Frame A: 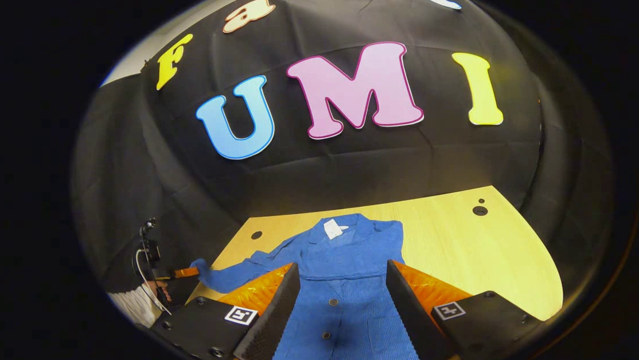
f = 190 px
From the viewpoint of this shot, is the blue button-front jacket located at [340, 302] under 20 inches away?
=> Yes
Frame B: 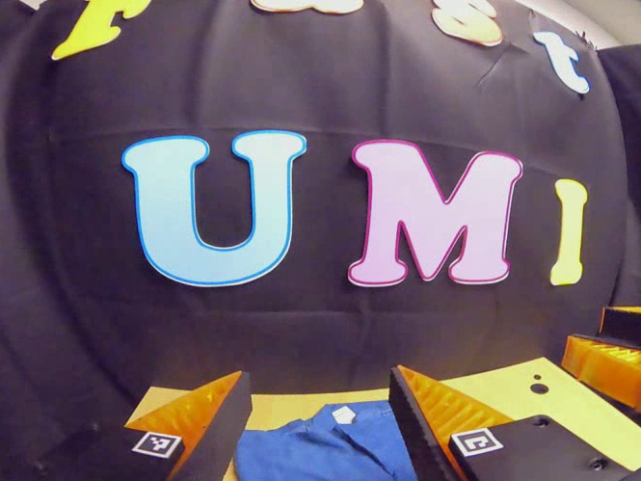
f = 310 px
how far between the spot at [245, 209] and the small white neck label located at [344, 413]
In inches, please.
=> 20.6
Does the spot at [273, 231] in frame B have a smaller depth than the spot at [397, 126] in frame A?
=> No
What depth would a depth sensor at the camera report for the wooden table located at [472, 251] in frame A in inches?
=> 11.8
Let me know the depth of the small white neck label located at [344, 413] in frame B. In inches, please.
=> 22.0
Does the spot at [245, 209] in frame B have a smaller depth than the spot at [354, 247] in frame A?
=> No
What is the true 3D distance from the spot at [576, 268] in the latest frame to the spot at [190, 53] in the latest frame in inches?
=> 45.6
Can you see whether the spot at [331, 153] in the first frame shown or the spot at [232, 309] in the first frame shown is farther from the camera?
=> spot at [331, 153] in the first frame shown
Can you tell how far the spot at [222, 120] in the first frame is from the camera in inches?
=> 23.0
